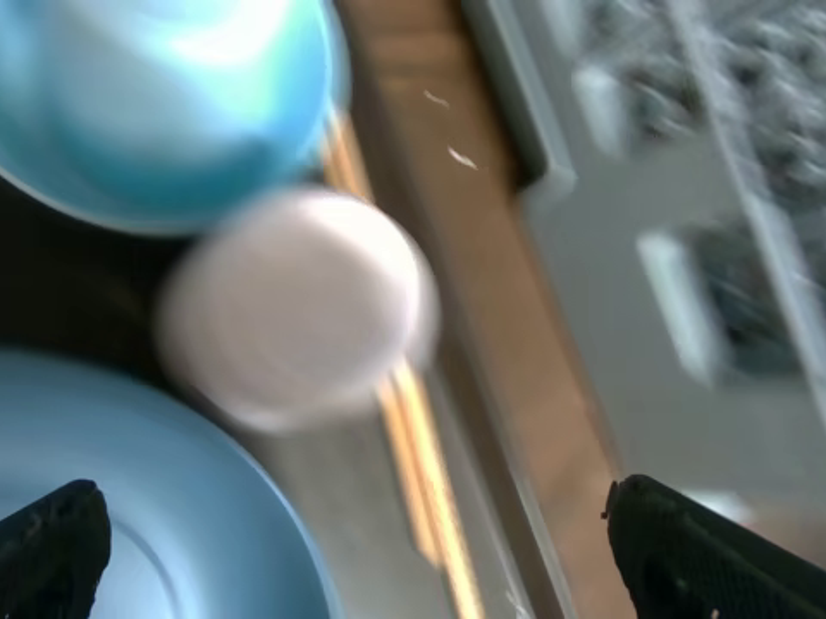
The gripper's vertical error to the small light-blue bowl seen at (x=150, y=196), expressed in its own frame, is 2.9 centimeters up.
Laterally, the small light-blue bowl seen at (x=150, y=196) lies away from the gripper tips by 6.1 centimeters left.
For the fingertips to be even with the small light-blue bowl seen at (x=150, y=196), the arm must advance 9.5 centimeters.
